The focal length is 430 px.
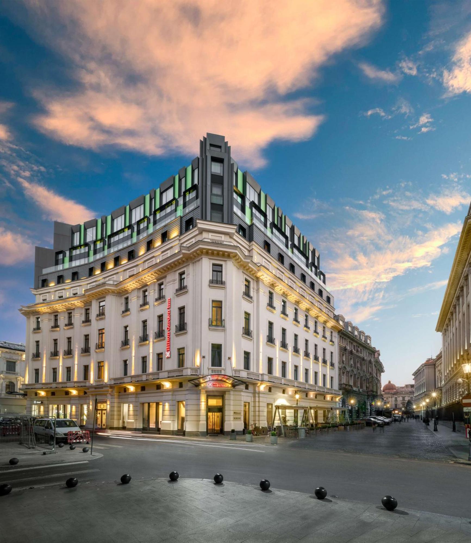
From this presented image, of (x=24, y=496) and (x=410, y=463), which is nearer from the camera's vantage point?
(x=24, y=496)

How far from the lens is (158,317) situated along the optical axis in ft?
151

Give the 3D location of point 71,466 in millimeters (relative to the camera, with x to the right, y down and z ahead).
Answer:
(-6568, 7813, 17297)

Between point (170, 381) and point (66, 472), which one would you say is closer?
point (66, 472)

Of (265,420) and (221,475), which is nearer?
(221,475)

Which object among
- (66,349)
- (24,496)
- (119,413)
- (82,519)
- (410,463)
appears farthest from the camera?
(66,349)

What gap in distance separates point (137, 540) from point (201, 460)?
39.7ft

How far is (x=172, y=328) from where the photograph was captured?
140ft

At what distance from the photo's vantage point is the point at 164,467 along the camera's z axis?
54.2ft

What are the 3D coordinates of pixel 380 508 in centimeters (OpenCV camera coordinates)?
(323, 532, 967)

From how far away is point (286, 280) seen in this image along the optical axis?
55000 millimetres

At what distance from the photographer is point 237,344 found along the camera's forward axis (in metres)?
40.9

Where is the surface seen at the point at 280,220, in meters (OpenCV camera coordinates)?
(5.91, -6.76, 57.34)

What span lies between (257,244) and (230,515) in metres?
38.7

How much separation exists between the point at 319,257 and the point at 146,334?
37777 millimetres

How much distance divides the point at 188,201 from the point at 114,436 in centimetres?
2378

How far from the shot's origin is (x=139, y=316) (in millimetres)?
49125

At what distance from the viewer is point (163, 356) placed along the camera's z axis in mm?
43812

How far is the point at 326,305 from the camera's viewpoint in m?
71.8

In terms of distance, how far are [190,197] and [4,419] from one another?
41.9m

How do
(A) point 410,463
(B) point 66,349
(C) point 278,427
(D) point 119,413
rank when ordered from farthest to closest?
(B) point 66,349, (D) point 119,413, (C) point 278,427, (A) point 410,463

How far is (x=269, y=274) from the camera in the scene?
47406 millimetres

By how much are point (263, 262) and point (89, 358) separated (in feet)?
84.3
